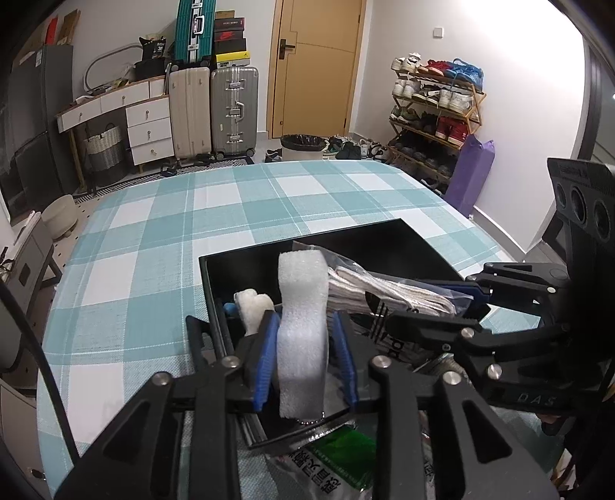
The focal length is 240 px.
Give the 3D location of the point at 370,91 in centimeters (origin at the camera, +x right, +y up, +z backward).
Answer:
(66.0, 167.7, -192.4)

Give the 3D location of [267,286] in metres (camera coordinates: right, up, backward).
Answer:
(-0.030, -0.024, -0.181)

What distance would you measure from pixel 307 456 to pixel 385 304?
4.14 inches

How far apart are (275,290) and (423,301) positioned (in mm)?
112

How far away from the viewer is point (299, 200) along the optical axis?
0.359 metres

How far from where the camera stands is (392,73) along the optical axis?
5.134 ft

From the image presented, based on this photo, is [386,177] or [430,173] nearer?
[386,177]

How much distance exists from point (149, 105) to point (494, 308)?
1950mm

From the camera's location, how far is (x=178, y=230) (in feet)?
0.908

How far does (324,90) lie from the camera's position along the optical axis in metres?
1.962

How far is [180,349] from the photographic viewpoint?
0.534 feet

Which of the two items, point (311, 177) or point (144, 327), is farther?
point (311, 177)

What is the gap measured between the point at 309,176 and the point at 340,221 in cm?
15.4

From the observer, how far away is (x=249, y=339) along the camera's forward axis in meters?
0.096

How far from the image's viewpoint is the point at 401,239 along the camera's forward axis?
7.93 inches

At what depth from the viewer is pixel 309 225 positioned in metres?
0.308

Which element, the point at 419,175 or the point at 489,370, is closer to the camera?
the point at 489,370

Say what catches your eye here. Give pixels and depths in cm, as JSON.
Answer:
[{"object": "shoe rack", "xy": [434, 115], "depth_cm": 122.9}, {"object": "black box", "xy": [308, 240], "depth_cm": 17.2}, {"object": "green-printed packet", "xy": [338, 458], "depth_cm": 9.2}, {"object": "white plush toy", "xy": [251, 308], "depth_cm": 15.1}, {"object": "teal checked tablecloth", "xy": [153, 231], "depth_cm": 27.0}]
